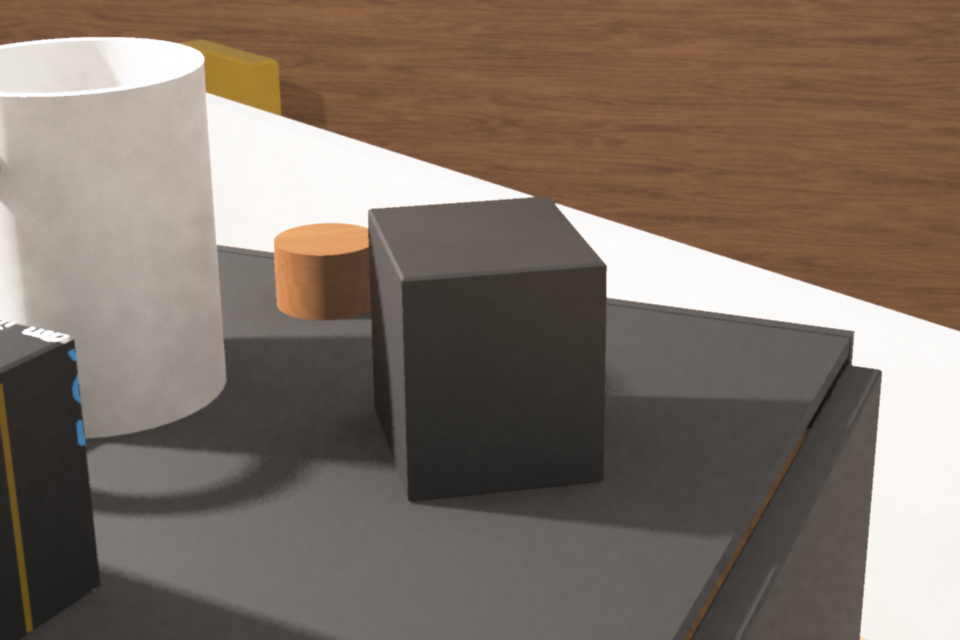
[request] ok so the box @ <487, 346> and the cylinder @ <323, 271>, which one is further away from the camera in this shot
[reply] The cylinder.
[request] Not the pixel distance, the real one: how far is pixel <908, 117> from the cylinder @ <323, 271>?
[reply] 2038 millimetres.
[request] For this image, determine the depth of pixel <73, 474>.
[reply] 384 millimetres.
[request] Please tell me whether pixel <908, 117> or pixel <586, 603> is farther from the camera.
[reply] Pixel <908, 117>.
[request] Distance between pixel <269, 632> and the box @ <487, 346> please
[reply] 95 millimetres.
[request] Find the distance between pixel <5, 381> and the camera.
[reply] 359 millimetres.
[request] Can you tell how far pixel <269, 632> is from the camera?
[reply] 380 millimetres.
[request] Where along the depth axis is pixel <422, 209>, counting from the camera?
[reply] 470 millimetres.
